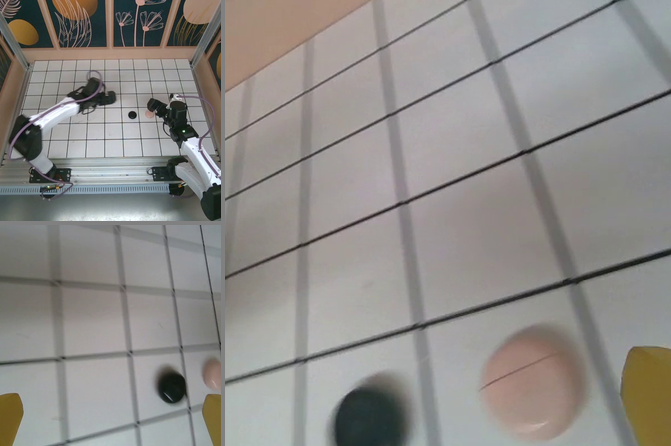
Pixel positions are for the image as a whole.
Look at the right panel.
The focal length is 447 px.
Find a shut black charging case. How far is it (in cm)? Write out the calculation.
Location: (372, 429)
Opposite edges: (332, 429), (407, 429)
Apparent size = 407 - 332 = 75 px
True size ≈ 4.6 cm
Distance from the camera = focal length × true size / apparent size = 447 × 4.6 / 75 = 27.4 cm
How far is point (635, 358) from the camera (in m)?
0.09
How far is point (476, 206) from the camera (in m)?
0.31
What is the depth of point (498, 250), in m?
0.29
